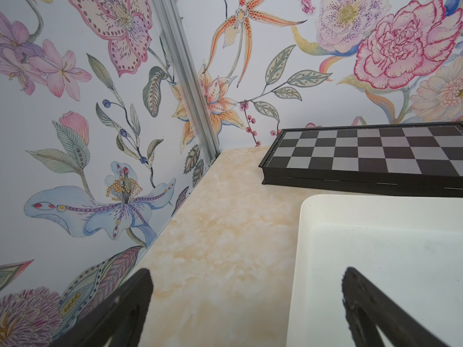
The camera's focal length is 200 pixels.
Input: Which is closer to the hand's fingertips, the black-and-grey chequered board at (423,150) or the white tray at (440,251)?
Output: the white tray
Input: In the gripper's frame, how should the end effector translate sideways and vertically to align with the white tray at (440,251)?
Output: 19.9 cm right, 7.4 cm down
